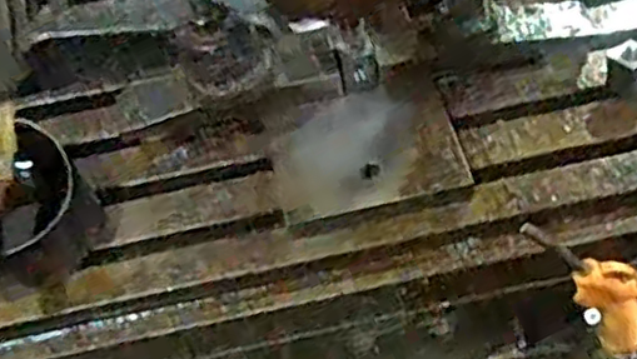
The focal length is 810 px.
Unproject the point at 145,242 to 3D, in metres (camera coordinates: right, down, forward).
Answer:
(-0.119, 0.044, 0.565)

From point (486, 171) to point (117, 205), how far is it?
0.262 metres

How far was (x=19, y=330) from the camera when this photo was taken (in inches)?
21.07

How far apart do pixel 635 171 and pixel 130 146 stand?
14.22 inches

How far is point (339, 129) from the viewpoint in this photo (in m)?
0.575

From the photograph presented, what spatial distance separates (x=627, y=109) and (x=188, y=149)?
0.324 meters

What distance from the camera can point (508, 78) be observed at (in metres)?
0.601

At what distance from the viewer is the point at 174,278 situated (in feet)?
1.779

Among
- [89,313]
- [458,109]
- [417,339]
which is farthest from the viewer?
[417,339]

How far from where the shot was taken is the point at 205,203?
0.579 m

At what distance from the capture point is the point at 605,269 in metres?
0.517

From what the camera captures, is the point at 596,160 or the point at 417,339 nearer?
the point at 596,160

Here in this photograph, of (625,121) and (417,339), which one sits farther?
(417,339)

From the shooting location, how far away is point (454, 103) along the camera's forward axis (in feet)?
1.929

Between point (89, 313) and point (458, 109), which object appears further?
point (458, 109)

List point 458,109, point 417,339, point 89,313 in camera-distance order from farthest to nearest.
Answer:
1. point 417,339
2. point 458,109
3. point 89,313

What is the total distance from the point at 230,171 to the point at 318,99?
8.3 cm

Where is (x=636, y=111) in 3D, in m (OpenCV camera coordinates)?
(0.232, -0.049, 0.580)

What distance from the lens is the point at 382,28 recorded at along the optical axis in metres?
0.584

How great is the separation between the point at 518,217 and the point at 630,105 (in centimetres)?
13.2

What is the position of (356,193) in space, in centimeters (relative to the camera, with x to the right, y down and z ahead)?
(2.6, 0.9, 54.1)

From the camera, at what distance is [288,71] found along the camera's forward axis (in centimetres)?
58.2

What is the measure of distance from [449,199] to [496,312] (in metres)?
0.151
